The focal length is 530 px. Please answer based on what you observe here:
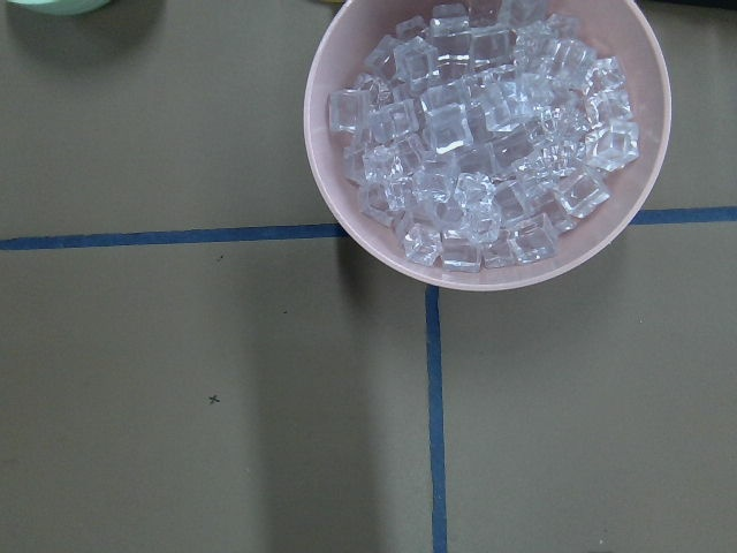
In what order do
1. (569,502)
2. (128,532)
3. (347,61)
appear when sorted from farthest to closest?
(128,532)
(569,502)
(347,61)

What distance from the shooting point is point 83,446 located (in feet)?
1.358

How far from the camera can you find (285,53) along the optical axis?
410 mm

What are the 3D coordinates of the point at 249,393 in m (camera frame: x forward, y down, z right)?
(0.404, 0.090, -0.091)

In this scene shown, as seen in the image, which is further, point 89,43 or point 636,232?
point 89,43

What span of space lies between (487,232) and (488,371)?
11.2cm

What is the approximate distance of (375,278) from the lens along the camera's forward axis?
0.398m

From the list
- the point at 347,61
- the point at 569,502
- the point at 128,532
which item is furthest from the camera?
the point at 128,532

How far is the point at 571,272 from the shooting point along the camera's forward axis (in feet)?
1.263

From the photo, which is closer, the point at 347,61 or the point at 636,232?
the point at 347,61

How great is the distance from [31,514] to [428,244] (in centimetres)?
37.5

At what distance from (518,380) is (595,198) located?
5.53 inches

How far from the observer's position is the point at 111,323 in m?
0.415

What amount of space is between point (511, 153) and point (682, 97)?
15.7 cm

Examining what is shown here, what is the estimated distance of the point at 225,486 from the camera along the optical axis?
40.3 cm

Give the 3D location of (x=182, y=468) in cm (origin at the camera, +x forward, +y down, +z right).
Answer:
(40.6, 14.8, -14.3)

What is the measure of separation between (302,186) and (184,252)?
0.344 ft

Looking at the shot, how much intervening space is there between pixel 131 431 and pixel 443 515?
24.5 centimetres

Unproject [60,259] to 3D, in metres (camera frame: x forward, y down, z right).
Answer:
(0.421, -0.012, -0.245)

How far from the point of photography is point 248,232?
40.8cm

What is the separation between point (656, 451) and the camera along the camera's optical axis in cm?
37.6

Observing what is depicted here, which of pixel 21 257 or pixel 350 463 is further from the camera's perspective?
pixel 21 257

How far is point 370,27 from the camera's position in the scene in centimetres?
32.9
